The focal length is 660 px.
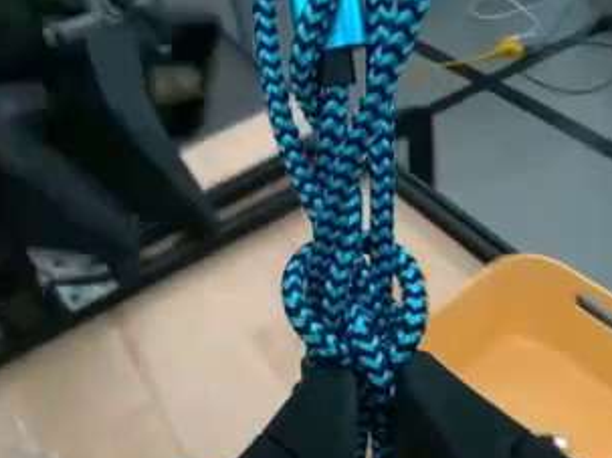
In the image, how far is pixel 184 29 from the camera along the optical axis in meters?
0.261

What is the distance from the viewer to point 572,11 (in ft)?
8.777

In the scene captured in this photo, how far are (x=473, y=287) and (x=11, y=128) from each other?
0.358 metres

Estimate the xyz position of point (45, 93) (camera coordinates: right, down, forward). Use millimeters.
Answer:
(-84, -44, 213)

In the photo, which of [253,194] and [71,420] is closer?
[71,420]

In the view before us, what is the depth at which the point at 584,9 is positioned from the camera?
267.3 cm

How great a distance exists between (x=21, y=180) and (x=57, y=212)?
12 millimetres

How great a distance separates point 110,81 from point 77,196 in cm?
4.8

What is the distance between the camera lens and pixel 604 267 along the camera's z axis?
5.502 feet

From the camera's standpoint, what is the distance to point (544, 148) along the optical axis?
2075mm

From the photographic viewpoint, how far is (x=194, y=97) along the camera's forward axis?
0.894 feet

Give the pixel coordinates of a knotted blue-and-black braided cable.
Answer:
(352, 184)

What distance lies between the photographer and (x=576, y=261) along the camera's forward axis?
1708 millimetres

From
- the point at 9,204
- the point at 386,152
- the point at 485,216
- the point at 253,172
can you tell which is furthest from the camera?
the point at 485,216

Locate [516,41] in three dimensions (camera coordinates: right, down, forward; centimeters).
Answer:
(81.2, -72.4, 256.6)

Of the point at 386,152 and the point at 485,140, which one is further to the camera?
the point at 485,140

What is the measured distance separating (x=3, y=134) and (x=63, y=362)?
0.449 m

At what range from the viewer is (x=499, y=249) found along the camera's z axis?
55.9 cm
